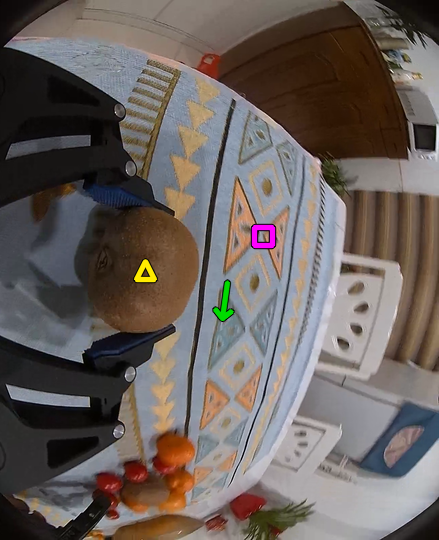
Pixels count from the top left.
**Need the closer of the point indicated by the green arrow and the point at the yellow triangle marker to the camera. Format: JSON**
{"answer": "point at the yellow triangle marker"}

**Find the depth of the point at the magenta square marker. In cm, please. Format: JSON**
{"answer_cm": 21}

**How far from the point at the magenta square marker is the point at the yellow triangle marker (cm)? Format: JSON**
{"answer_cm": 15}

